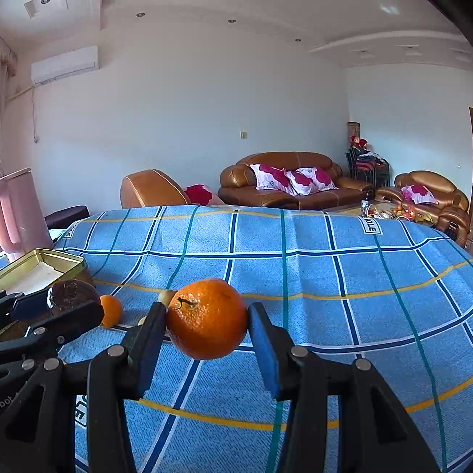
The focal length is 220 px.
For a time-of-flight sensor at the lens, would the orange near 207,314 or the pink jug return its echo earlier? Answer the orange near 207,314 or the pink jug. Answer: the orange
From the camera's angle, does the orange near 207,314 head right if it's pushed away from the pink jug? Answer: yes
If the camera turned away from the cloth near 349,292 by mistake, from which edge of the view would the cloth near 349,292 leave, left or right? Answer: right
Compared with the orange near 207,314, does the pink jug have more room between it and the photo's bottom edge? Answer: yes
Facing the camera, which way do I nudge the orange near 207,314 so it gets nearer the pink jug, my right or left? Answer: right
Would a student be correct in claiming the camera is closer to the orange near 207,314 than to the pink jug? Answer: yes
